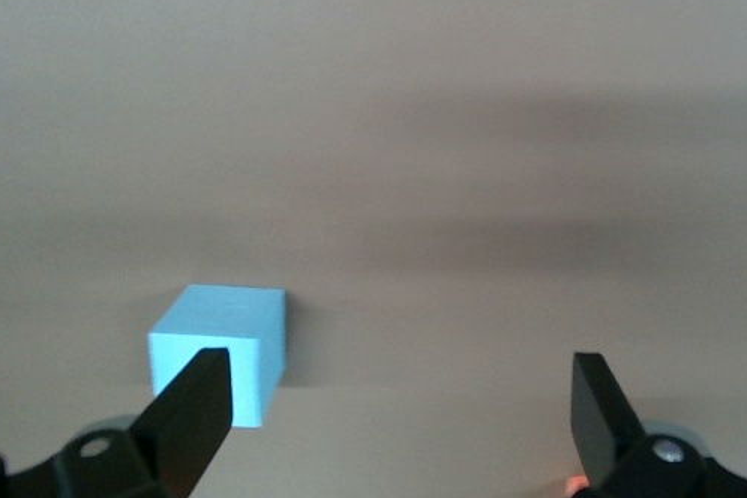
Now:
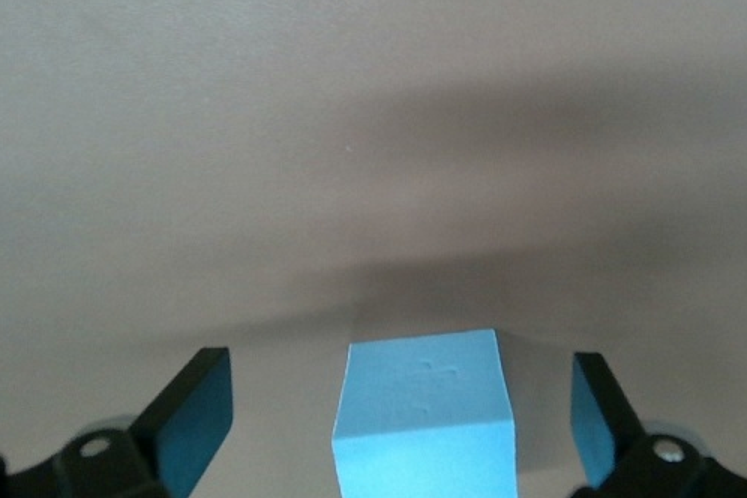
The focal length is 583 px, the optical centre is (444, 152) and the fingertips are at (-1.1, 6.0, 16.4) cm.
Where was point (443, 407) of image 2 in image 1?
[224, 327]
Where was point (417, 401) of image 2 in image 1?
[211, 321]
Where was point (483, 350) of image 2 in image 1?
[268, 301]
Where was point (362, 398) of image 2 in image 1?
[179, 314]
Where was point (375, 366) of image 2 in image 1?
[197, 299]
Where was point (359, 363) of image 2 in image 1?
[187, 295]
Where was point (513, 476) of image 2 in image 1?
[271, 384]
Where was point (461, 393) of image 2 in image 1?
[241, 321]
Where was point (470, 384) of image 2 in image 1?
[248, 317]
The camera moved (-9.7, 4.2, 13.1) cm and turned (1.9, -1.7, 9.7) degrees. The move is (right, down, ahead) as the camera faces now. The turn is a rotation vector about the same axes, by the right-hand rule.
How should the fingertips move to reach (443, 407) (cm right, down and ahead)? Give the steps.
Match in image 1: (224, 327)
Lens distortion: small
With the camera's turn undone = (224, 327) rotated by (-1.9, 1.7, -9.7) degrees = (275, 380)
Shift in x = 275 − 443 = -168 px
Pixels from centre = 275 − 444 = -169 px
Depth = (focal length × move right − pixels from centre × move ahead) ÷ shift = (583 × (-9.7) − (-169) × 13.1) ÷ (-168) = (-5655.1 − (-2213.9)) ÷ (-168) = -3441.2 ÷ (-168) = 20.5 cm
Right of the camera = (x − centre x) × depth ÷ focal length = (443 − 444) × 20.5 ÷ 583 = 0.0 cm
Down from the camera = (y − centre y) × depth ÷ focal length = (407 − 152) × 20.5 ÷ 583 = 9.0 cm
From the fingertips = (right, down, depth) − fingertips = (0.0, 9.0, 20.5) − (-1.1, 6.0, 16.4) = (1.1, 3.0, 4.1) cm
Would closing now pinch that exact spot? no
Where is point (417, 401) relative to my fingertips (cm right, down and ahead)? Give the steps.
Match in image 1: (211, 321)
Lens distortion: small
With the camera's turn undone = (211, 321) rotated by (-1.9, 1.7, -9.7) degrees = (262, 376)
Shift in x = 262 − 417 = -155 px
Pixels from centre = 262 − 444 = -182 px
Depth = (focal length × move right − pixels from centre × move ahead) ÷ shift = (583 × (-9.7) − (-182) × 13.1) ÷ (-155) = (-5655.1 − (-2384.2)) ÷ (-155) = -3270.9 ÷ (-155) = 21.1 cm
Right of the camera = (x − centre x) × depth ÷ focal length = (417 − 444) × 21.1 ÷ 583 = -1.0 cm
Down from the camera = (y − centre y) × depth ÷ focal length = (401 − 152) × 21.1 ÷ 583 = 9.0 cm
From the fingertips = (right, down, depth) − fingertips = (-1.0, 9.0, 21.1) − (-1.1, 6.0, 16.4) = (0.1, 3.0, 4.7) cm
Would closing now pinch that exact spot? no
